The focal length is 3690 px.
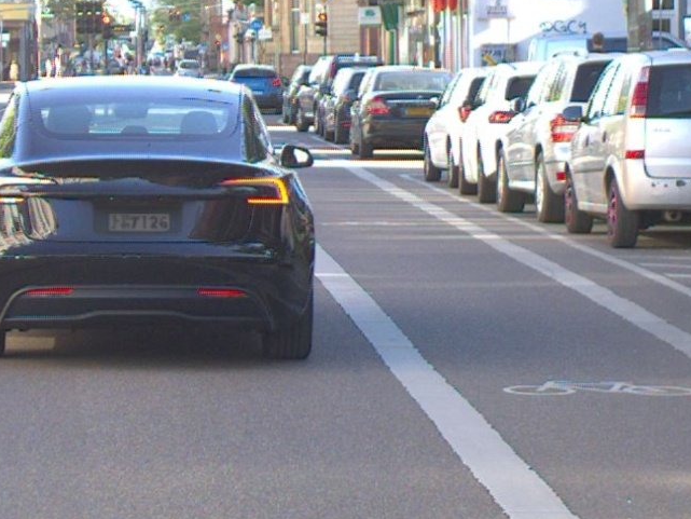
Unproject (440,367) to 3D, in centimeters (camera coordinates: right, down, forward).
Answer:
(49, 56, 1942)

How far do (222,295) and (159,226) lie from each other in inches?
17.8

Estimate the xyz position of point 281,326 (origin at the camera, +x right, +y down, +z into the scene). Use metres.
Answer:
(-0.31, 0.32, 17.99)

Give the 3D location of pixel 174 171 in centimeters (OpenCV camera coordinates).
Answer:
(-82, -42, 1774)

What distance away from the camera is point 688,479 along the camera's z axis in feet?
47.2

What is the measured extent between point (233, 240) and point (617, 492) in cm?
430

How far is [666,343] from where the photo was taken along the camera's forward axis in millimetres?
21157

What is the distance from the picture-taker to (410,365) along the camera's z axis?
19605mm

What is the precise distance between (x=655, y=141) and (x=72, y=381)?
41.2 feet

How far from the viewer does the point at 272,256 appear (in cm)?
1788

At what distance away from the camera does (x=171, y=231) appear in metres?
17.8

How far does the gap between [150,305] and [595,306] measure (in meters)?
6.94

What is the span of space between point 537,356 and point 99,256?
3.33m

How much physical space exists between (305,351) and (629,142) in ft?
44.3

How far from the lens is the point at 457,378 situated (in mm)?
18890

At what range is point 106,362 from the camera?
17.8 metres

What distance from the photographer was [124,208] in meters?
17.8

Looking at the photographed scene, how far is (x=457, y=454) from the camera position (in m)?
15.2
